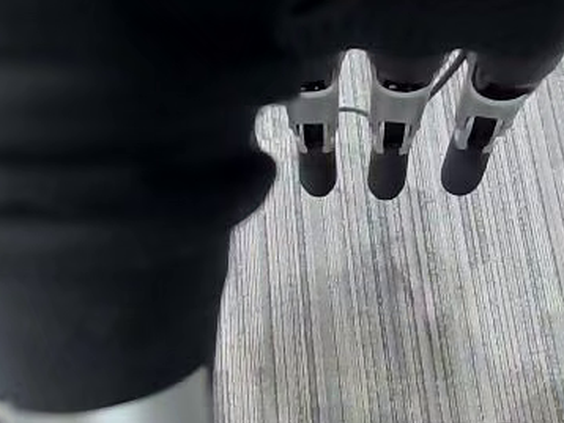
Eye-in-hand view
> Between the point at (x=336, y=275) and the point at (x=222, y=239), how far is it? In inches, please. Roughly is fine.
Approx. 22 inches.
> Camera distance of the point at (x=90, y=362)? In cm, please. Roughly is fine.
Approx. 7 centimeters.
